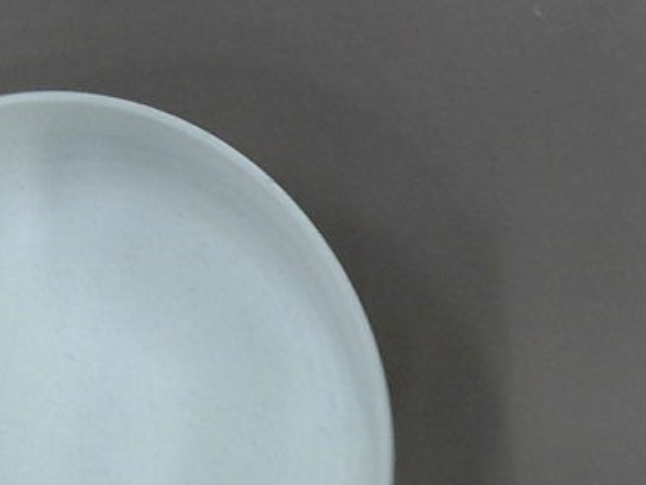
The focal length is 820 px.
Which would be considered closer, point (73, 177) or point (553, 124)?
point (553, 124)

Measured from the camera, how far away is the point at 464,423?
243mm

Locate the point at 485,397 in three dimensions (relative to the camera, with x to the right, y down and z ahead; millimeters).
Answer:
(48, 46, 242)

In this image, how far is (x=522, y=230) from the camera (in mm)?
238

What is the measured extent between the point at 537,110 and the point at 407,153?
40 millimetres

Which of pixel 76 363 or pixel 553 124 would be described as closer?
pixel 553 124

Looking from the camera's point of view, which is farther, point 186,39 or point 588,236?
point 186,39

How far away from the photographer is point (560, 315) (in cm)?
23.7

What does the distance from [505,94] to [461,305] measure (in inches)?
2.53

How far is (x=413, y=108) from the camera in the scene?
24.3cm

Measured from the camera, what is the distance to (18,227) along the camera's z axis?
0.26 meters

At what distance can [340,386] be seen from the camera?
24.2cm

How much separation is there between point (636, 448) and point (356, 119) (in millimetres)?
127

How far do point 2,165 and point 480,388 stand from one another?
0.16 meters

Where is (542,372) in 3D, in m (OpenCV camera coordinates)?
(0.065, 0.038, 0.238)

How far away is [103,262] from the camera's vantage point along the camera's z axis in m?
0.26

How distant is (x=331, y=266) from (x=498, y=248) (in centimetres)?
5.0

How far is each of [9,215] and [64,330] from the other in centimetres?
3.9

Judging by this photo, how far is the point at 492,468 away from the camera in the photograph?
0.793 feet

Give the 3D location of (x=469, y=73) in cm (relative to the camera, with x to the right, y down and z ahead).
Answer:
(4.4, -5.1, 24.0)

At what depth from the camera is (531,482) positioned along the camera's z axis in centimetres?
24.0
